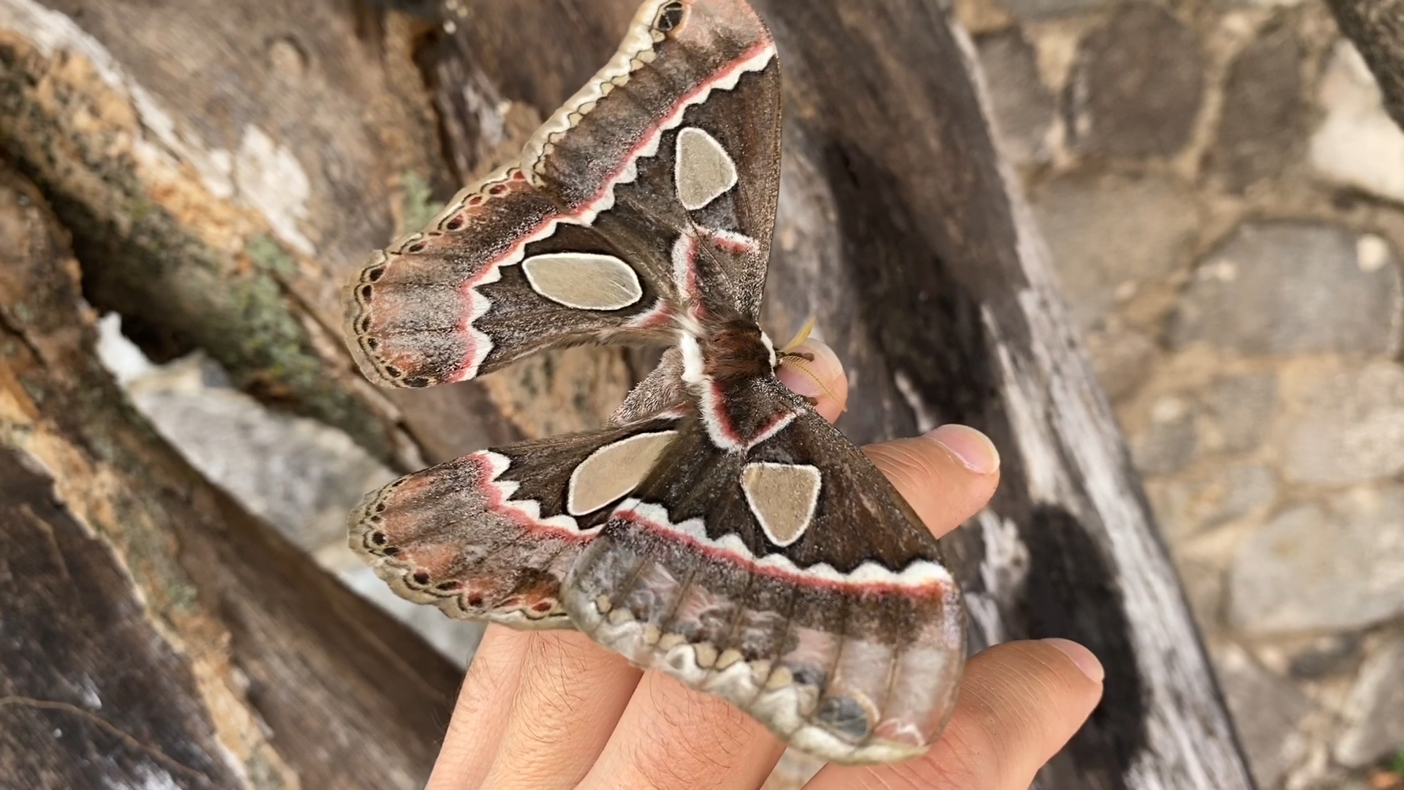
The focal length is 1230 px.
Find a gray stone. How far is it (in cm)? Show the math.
Pixel: (1261, 111)
Edge pixels: (1240, 192), (1283, 27)
Size in the image = √((1283 - 1240)² + (192 - 27)²) = 171 px
True size ≈ 14.0 cm
Depth = focal length · true size / size in the image = 1230 · 14.0 / 171 = 100.7 cm
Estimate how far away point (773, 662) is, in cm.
50.0
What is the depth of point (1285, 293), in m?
1.084
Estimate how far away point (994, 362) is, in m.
0.711
